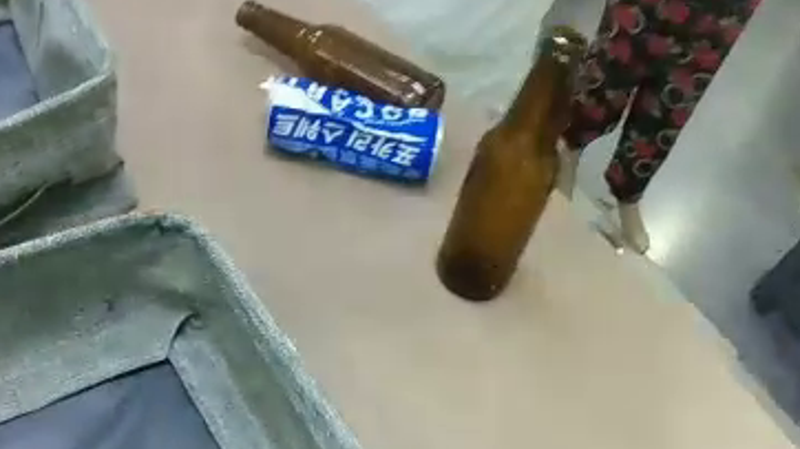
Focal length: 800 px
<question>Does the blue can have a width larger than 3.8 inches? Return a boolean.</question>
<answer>false</answer>
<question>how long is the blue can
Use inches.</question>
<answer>4.8 inches</answer>
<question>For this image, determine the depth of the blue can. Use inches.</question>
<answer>22.1 inches</answer>
